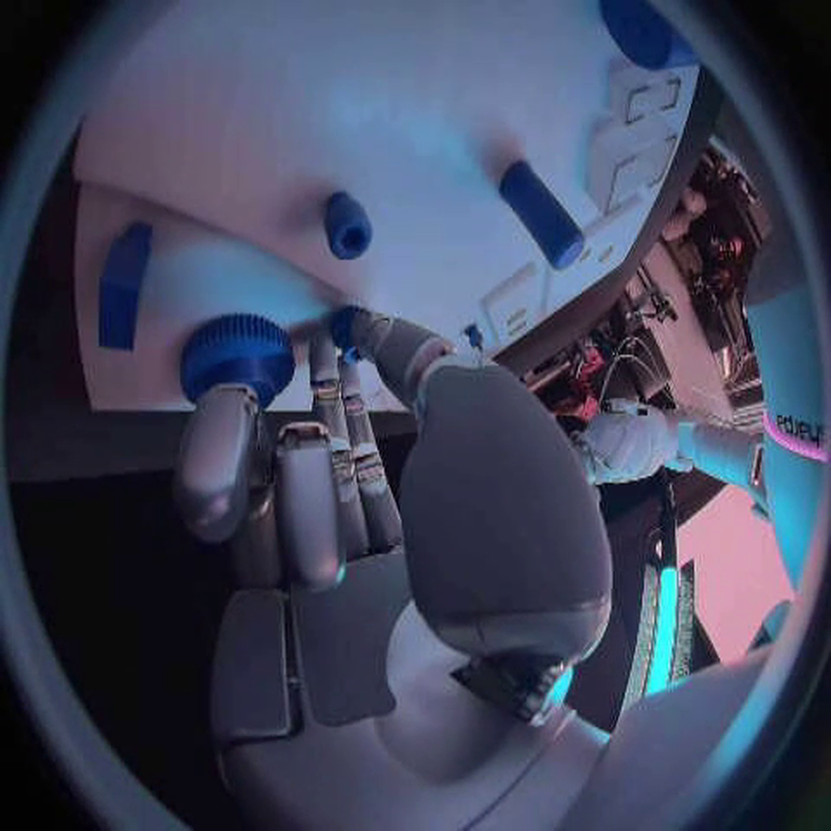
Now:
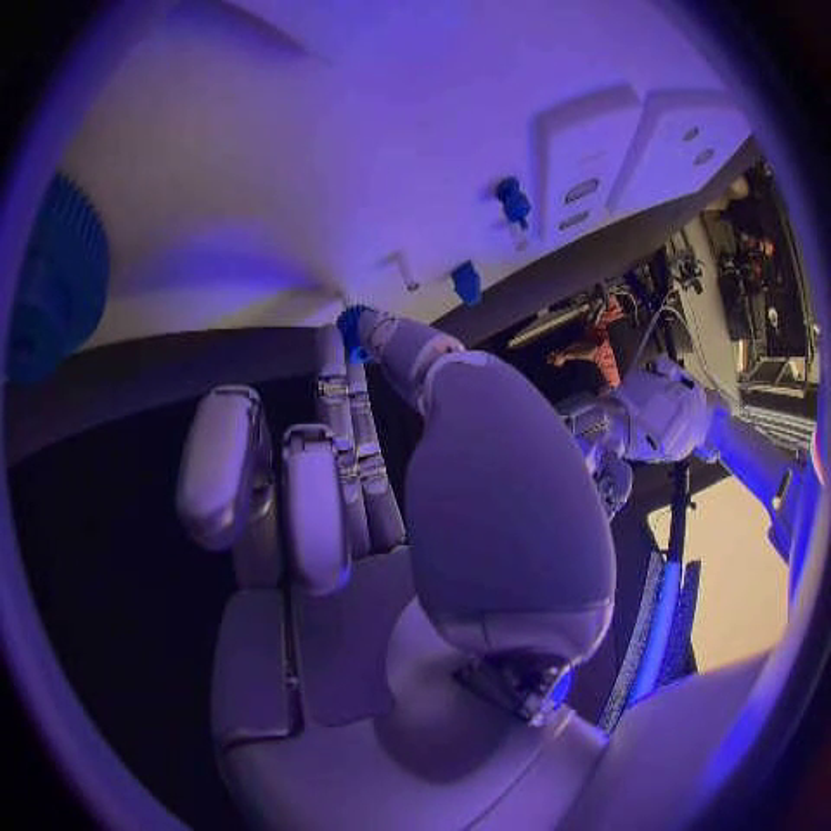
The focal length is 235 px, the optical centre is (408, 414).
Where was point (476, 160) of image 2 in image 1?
[452, 324]
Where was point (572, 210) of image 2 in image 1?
[514, 324]
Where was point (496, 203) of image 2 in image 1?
[465, 336]
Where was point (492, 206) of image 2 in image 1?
[463, 338]
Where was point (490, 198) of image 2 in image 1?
[462, 335]
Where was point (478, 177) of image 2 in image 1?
[454, 330]
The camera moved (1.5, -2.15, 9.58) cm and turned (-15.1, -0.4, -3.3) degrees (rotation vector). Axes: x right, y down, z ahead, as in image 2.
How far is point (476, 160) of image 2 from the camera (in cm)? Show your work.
In image 1: (452, 324)
Lens distortion: too large to triangulate
Estimated depth ≈ 7.4 cm
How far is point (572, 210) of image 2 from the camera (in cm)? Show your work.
In image 1: (514, 324)
Lens distortion: too large to triangulate
Estimated depth ≈ 11.1 cm
